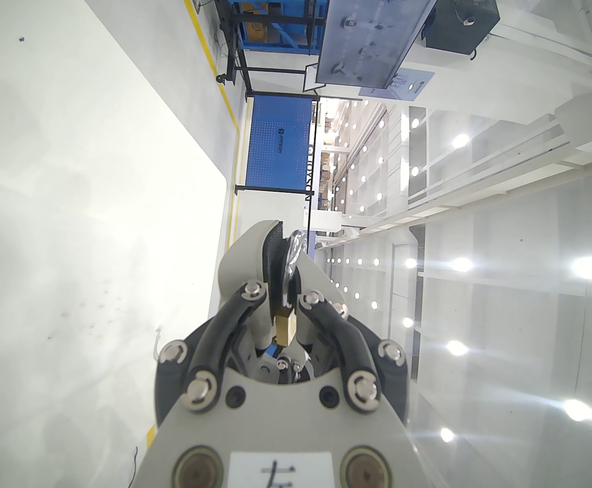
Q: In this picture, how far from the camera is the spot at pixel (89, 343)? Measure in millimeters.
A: Depth: 249 mm.
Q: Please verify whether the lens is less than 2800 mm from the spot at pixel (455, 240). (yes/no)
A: No.
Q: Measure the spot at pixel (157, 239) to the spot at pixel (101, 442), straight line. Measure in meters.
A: Roughly 0.301 m in a straight line.
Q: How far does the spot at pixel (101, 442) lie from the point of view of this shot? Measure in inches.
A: About 10.9 in.
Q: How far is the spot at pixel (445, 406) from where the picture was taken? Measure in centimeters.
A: Roughly 493.9 cm.
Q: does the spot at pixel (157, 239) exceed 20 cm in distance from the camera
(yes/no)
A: Yes.
